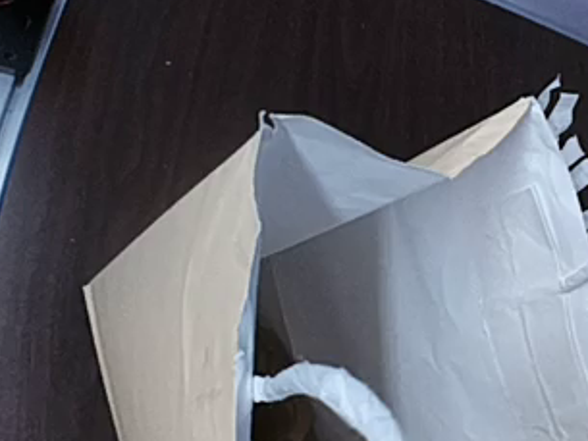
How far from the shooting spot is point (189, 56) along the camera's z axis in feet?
1.80

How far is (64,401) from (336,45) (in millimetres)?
395

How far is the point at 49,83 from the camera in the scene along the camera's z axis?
1.635ft

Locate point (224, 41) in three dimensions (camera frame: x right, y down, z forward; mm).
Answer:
(-64, -157, 565)

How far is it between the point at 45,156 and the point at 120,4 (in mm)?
156

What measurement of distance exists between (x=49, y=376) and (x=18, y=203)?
0.13 metres

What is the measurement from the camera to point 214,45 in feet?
1.84

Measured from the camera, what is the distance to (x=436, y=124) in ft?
2.02

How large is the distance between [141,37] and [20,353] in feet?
0.91

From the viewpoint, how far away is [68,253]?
465 millimetres

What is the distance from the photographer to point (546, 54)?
71.0 cm

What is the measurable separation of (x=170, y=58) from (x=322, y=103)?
141 mm

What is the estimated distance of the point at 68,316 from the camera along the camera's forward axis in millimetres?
451

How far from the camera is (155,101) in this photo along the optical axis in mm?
526

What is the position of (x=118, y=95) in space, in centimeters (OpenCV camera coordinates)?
(-14.5, -10.0, 51.6)

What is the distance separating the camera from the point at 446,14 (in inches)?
26.41

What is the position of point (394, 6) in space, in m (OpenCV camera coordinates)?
(0.100, -0.222, 0.648)
